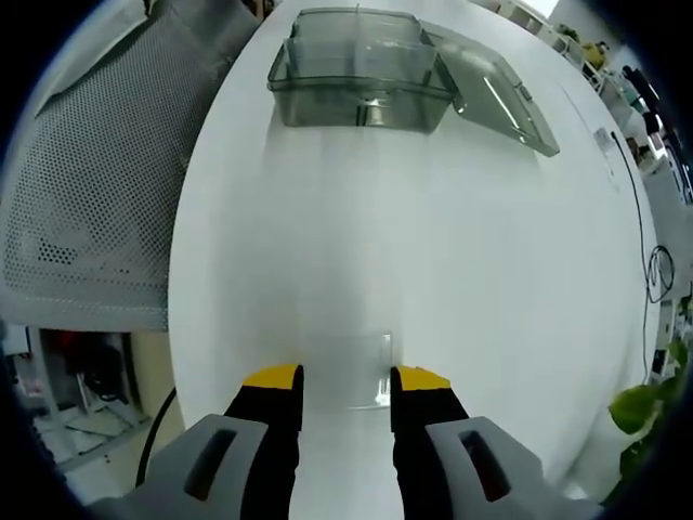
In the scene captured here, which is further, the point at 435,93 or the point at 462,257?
the point at 462,257

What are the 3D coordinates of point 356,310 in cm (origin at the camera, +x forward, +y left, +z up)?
(12.7, -0.5, -2.6)

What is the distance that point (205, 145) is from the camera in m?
0.141

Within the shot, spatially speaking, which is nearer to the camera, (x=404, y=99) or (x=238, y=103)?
(x=404, y=99)

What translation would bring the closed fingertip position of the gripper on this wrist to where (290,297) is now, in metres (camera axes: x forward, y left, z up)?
(0.001, 0.036, 0.043)

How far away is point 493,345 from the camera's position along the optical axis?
0.125 m

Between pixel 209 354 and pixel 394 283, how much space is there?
0.125 meters

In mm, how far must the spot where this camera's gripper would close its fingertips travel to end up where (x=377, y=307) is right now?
40

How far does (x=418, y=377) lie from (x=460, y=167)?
14.2cm

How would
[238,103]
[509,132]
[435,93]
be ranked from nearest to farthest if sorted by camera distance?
[435,93], [509,132], [238,103]

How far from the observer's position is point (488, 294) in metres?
0.130

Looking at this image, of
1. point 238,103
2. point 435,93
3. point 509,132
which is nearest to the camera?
point 435,93

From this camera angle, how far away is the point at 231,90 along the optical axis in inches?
5.95

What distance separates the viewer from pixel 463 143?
5.76 inches

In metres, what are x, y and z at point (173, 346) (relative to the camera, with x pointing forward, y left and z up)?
(0.119, 0.121, -0.057)

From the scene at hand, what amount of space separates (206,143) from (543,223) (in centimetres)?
28.7

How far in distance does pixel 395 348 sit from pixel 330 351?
0.037 metres

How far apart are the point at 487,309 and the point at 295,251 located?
0.128 m

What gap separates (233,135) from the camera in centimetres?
14.2

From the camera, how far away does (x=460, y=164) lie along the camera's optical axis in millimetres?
143

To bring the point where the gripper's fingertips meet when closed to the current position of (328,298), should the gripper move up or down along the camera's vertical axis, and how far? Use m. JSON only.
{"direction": "up", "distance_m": 0.043}

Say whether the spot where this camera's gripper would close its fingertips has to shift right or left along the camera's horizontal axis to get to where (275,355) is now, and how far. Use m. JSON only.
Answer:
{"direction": "left", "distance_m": 0.046}

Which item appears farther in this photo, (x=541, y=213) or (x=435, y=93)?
(x=541, y=213)

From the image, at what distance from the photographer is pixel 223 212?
13.3 cm

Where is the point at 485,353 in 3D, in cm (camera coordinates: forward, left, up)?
(12.4, -9.2, -5.9)

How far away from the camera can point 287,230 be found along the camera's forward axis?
0.434ft

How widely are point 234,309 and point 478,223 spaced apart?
167mm
